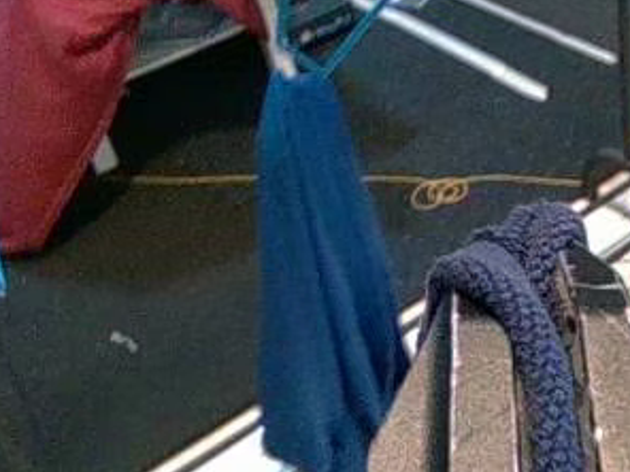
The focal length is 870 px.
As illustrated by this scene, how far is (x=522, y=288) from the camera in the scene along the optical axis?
85mm

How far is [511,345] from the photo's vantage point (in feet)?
0.27

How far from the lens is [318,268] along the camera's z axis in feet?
2.58

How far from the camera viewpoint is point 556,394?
7.7cm

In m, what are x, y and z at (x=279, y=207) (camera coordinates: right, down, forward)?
(-0.028, -0.026, 0.770)

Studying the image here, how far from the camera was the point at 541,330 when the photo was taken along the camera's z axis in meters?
0.08

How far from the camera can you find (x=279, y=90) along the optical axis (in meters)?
0.71

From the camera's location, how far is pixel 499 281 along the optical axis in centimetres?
8.6

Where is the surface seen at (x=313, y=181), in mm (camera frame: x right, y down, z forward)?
(1, -46, 738)

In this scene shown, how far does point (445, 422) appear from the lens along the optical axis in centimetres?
7.8

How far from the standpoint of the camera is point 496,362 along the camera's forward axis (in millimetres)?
81

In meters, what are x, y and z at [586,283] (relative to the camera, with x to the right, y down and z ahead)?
(0.028, 0.005, 0.086)
